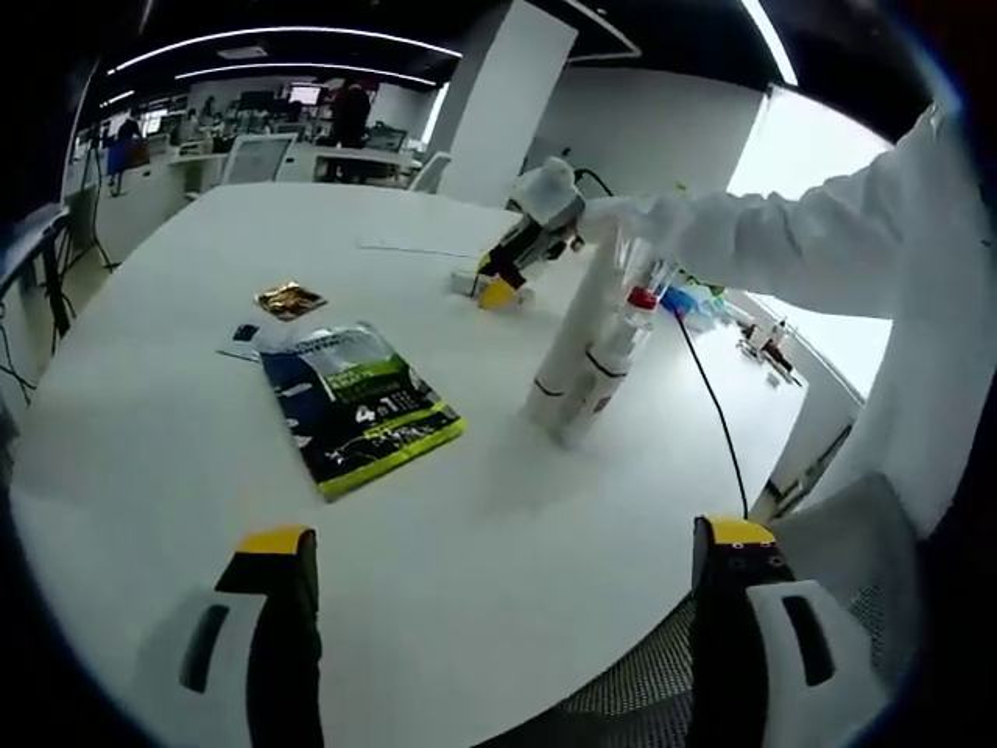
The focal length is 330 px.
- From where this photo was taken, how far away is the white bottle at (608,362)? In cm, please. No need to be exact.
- Maybe 22 cm.
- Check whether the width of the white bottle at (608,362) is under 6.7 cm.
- Yes.
